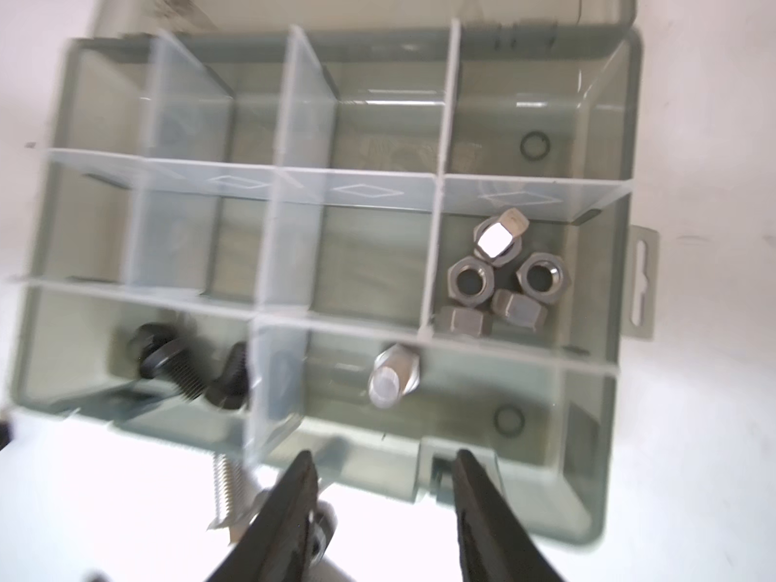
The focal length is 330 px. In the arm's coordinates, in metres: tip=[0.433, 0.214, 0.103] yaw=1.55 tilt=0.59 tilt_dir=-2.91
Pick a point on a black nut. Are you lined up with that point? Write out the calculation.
Black nut: at (0, 427)
Where the gripper would land: (406, 404)
Gap right in the image: about -0.288 m
Gap up in the image: about -0.029 m
Image right, in the arm's axes = (cos(yaw), sin(yaw)) = (cos(1.55), sin(1.55)) = (0.021, 1.000)
Image up, in the arm's axes = (-sin(yaw), cos(yaw)) = (-1.000, 0.021)
Move = gap right * image right + gap up * image up = -0.288 * (0.021, 1.000) + (-0.029) * (-1.000, 0.021) = (0.023, -0.289) m
New position = tip + move = (0.433, 0.214) + (0.023, -0.289) = (0.456, -0.075) m
Distance to move = sqrt(0.023^2 + (-0.289)^2) = 0.290 m
Lined up (within 0.02 m)? 0.290 >= 0.02, so no
